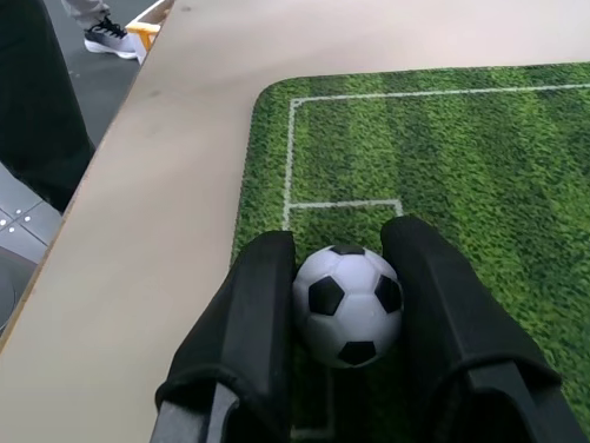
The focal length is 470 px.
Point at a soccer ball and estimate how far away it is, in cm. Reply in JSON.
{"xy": [346, 292], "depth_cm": 7.6}
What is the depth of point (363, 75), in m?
0.162
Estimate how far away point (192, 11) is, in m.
0.228
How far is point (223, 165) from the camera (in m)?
0.143
